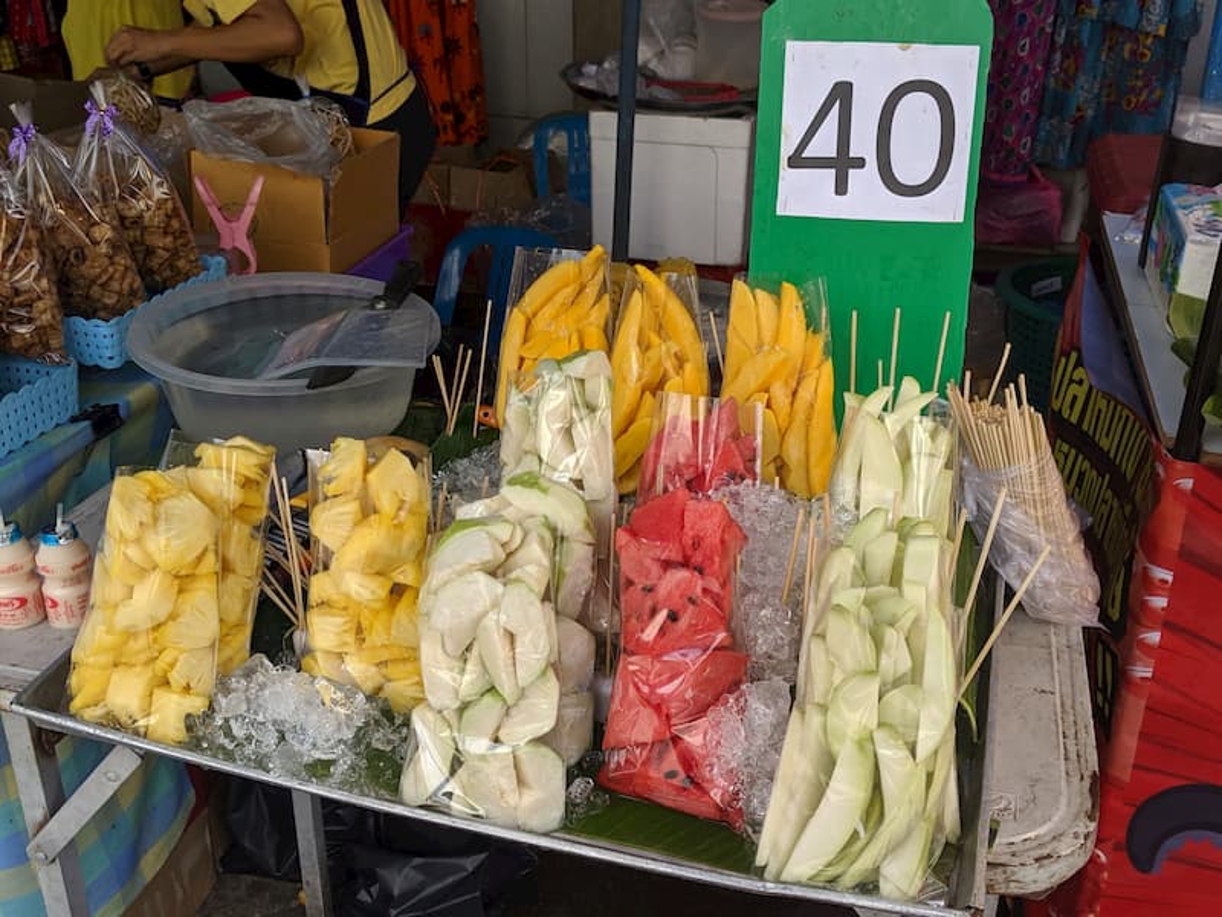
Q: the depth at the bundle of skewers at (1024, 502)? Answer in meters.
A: Its depth is about 1.382 meters.
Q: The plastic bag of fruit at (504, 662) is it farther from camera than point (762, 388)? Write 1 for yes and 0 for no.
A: 0
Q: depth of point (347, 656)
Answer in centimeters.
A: Close to 122.8 centimeters.
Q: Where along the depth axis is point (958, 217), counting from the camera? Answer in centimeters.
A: That's 141.3 centimeters.
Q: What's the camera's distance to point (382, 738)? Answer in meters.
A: Looks like 1.209 meters.
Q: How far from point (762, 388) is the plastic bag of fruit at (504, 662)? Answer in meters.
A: Roughly 0.386 meters.
